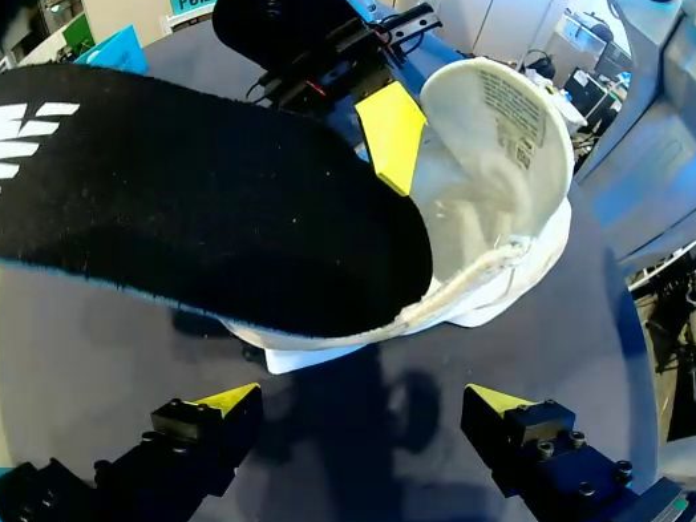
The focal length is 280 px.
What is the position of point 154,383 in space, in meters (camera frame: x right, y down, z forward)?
(-0.159, 0.094, 0.171)

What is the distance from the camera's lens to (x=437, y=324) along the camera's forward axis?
0.202 m

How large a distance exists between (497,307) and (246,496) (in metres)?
0.241

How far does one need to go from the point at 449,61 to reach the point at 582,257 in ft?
1.318

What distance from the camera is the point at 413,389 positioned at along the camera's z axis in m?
0.182

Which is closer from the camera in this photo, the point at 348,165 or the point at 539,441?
the point at 539,441

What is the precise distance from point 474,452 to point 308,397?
134 millimetres

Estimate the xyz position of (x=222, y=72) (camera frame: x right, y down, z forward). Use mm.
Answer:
(-211, -315, 354)

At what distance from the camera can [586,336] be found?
19.9 centimetres

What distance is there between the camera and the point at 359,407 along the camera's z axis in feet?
0.577

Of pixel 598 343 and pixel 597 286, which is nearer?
pixel 598 343

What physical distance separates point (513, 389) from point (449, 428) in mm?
63

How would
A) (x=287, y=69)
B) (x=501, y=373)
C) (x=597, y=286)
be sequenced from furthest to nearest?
(x=597, y=286) > (x=501, y=373) > (x=287, y=69)

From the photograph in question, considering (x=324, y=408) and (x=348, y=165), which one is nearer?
(x=348, y=165)

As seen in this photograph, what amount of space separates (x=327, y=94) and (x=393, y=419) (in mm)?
213

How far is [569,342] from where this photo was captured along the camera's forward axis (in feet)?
0.646

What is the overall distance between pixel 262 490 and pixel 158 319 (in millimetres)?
158

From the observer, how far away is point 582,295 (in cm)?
21.7

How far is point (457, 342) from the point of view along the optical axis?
0.646ft

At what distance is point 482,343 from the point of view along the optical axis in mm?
197

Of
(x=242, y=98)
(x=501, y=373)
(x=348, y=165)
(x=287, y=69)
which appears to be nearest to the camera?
(x=348, y=165)

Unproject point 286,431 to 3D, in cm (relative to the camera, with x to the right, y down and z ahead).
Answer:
(-4.5, 11.7, 16.6)

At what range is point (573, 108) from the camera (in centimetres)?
141.0
